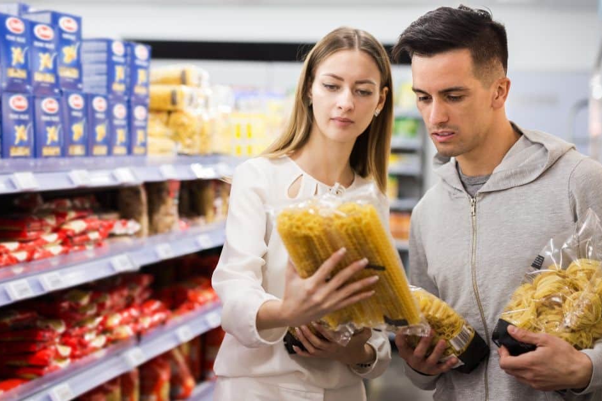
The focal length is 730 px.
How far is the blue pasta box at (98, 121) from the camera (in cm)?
316.6
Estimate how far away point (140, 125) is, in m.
3.469
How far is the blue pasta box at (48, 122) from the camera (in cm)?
285.7
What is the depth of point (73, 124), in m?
3.018
